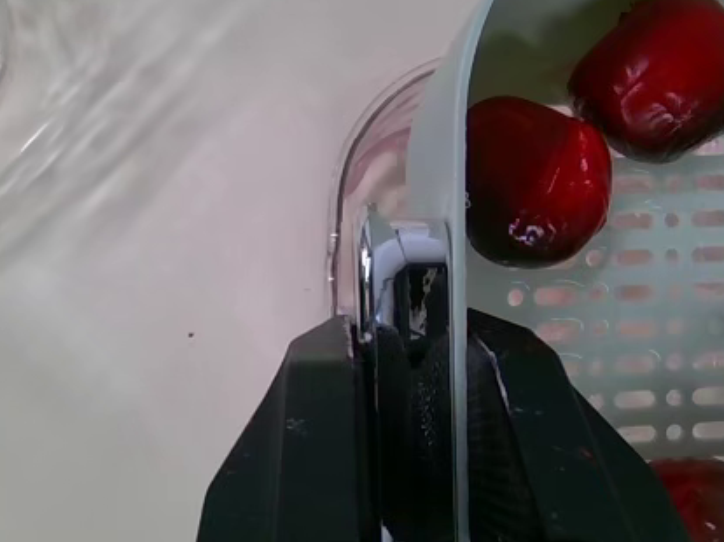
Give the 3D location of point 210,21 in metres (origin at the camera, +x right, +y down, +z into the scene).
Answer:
(-0.050, -0.082, 0.226)

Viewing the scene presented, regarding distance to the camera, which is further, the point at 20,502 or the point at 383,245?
the point at 20,502

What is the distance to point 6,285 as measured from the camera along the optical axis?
0.701ft

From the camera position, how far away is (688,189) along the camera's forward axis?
5.50 inches

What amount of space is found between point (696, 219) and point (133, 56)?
0.571 feet

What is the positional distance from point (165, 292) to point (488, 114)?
14.1cm

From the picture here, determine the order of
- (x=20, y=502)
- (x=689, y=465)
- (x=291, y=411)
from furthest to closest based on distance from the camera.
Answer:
1. (x=20, y=502)
2. (x=689, y=465)
3. (x=291, y=411)

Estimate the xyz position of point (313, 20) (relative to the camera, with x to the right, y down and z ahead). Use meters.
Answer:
(-0.016, -0.084, 0.231)

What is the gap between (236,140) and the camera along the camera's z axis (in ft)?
0.741

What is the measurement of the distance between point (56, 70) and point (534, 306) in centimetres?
17.1

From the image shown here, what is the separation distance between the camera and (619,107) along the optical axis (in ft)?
0.392

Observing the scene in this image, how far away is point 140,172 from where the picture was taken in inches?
8.70

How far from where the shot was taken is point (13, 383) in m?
0.213

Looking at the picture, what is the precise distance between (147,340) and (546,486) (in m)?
0.180

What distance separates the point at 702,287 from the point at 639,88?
0.152ft

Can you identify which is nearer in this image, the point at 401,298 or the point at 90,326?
the point at 401,298

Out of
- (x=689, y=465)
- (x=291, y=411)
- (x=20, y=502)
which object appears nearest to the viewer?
(x=291, y=411)

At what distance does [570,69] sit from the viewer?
0.428 ft

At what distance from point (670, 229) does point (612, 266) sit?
0.048 ft

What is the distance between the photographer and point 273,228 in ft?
0.743

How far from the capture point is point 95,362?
216 millimetres

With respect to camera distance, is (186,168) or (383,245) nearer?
(383,245)

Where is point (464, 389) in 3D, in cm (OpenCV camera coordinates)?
(1.1, 1.3, 7.6)
